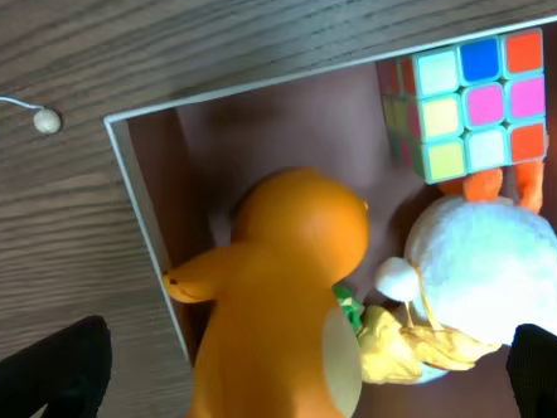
Input: If the orange toy at <279, 368> and the small pastel puzzle cube at <464, 91> were accidentally swapped, on which side of the orange toy at <279, 368> would the small pastel puzzle cube at <464, 91> then be, right or left?
Output: left
Input: To centre the small pastel puzzle cube at <464, 91> in view, should the wrist camera pan left or right?
Output: right
Input: Looking at a see-through print of this image from behind, is the orange toy at <279, 368> to the right or left of the white plush toy at <483, 247>?
Output: right
Input: Would a depth camera at this viewpoint give the white plush toy at <483, 247> a lesser depth reading than the orange toy at <279, 368>?
Output: no
Input: Would a line sliding down from the top of the photo reach the white plush toy at <483, 247> before the small pastel puzzle cube at <464, 91>?
Output: no
